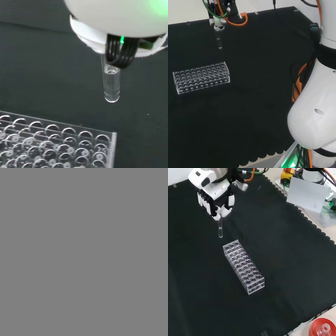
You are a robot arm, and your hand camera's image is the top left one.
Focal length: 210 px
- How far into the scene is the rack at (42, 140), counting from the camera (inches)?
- 14.0 in
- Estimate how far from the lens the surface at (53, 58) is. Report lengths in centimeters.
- 47.8 cm
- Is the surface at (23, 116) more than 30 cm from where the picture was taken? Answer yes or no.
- yes
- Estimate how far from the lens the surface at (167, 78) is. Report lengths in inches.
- 17.8 in
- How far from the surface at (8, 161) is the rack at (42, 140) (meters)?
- 0.059 m
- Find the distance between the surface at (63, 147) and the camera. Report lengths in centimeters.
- 34.9 cm
